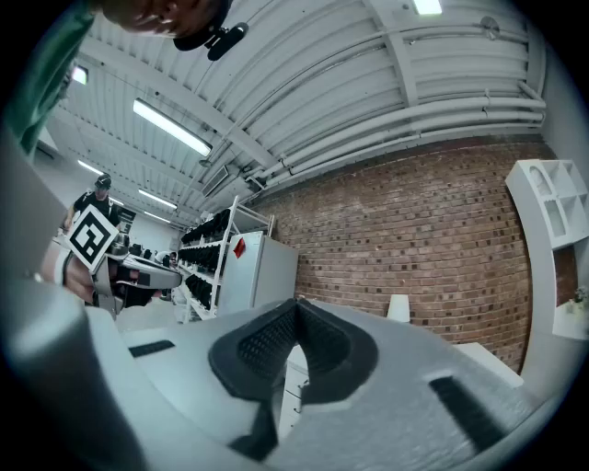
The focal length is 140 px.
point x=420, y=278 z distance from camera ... 2.6 ft
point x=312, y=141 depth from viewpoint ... 5.5 ft
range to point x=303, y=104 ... 4.0 ft
